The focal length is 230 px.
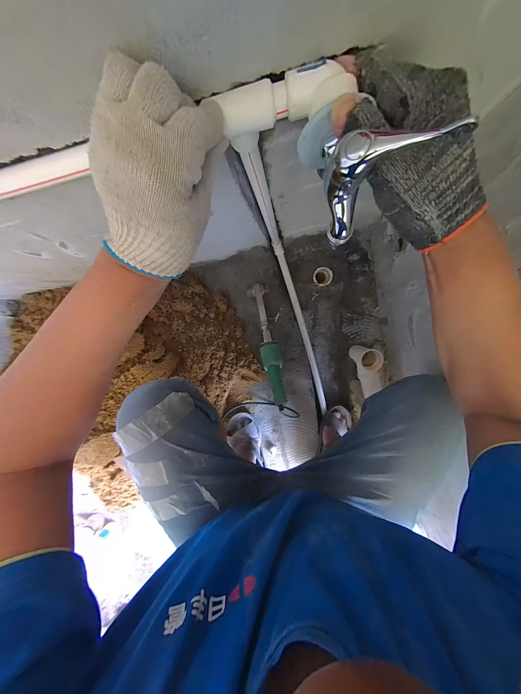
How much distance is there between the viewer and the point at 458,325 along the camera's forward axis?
222mm

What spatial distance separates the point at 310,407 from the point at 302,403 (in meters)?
0.030

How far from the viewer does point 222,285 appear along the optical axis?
0.696 meters

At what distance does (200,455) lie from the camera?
1.234 feet

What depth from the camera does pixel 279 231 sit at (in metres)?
0.531

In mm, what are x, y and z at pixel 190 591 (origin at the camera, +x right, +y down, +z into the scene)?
(-56, 197, 186)

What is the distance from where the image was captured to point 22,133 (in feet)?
0.585

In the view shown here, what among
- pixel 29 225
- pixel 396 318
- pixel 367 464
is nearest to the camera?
pixel 29 225

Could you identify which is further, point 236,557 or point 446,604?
point 236,557

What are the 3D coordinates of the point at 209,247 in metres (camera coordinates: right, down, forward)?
(-0.132, -0.258, 0.601)

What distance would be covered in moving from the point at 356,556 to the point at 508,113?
1.520 ft

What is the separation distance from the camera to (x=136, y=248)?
0.182 m

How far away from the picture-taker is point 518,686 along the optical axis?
12.0 cm

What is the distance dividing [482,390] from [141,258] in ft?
1.112

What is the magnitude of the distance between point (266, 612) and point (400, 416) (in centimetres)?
32.1

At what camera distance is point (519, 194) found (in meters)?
0.252

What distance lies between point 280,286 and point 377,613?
643 millimetres

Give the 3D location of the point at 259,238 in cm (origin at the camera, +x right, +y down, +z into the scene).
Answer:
(-0.3, -27.8, 59.5)

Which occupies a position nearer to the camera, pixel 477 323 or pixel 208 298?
pixel 477 323

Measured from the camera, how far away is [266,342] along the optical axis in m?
0.606

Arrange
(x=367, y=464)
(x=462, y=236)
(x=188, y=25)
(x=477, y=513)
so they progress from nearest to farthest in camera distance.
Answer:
1. (x=188, y=25)
2. (x=462, y=236)
3. (x=477, y=513)
4. (x=367, y=464)

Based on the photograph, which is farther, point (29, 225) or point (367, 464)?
point (367, 464)

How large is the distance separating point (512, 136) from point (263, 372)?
0.627m
